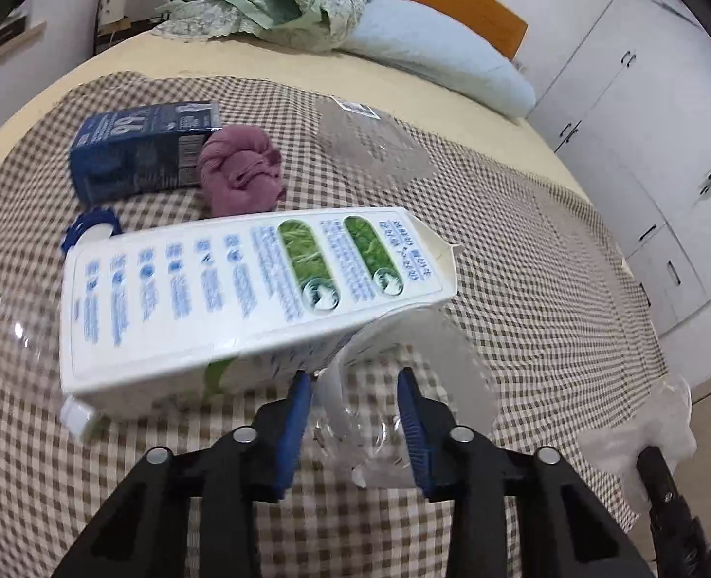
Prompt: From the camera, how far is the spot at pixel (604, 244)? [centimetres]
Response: 63.5cm.

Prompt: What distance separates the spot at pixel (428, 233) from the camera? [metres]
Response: 0.183m.

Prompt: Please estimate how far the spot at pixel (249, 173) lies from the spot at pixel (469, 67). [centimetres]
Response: 106.4cm.

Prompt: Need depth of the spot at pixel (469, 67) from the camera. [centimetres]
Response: 80.5cm.

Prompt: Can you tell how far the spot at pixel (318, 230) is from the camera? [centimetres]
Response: 14.8cm.

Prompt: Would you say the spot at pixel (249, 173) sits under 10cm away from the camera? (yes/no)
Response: No.

